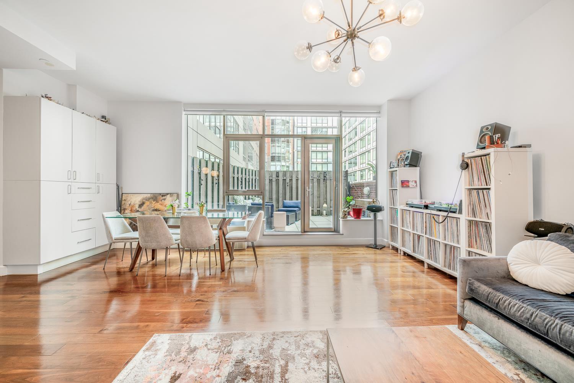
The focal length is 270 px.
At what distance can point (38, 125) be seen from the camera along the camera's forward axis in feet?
12.1

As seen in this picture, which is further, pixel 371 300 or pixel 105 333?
pixel 371 300

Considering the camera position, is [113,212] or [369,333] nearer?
[369,333]

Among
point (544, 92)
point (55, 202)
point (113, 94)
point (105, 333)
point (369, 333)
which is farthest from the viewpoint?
point (113, 94)

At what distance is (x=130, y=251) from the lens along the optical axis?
4.52 m

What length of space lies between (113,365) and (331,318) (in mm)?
1669

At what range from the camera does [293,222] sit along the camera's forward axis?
5.91 m

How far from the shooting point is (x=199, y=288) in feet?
10.5

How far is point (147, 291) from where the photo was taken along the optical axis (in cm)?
311

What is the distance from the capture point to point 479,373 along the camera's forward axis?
3.87 ft

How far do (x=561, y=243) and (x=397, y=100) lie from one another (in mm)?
4107

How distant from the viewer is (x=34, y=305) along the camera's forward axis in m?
2.71

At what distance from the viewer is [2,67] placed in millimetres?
3592

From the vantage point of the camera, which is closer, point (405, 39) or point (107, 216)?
point (405, 39)

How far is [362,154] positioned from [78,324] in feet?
17.4

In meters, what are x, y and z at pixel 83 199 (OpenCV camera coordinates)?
(-3.35, 0.14, 4.45)

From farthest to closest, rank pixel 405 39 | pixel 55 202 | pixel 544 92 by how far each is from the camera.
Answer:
pixel 55 202, pixel 405 39, pixel 544 92

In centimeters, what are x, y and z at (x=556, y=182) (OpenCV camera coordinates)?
(257, -8, 257)

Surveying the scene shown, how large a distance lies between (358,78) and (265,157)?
3.61m

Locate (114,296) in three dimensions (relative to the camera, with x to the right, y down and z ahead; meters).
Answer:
(-1.88, 1.15, 2.96)

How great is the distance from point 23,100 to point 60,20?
1.47 metres

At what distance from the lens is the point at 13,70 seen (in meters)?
3.77

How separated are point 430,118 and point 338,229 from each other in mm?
2779
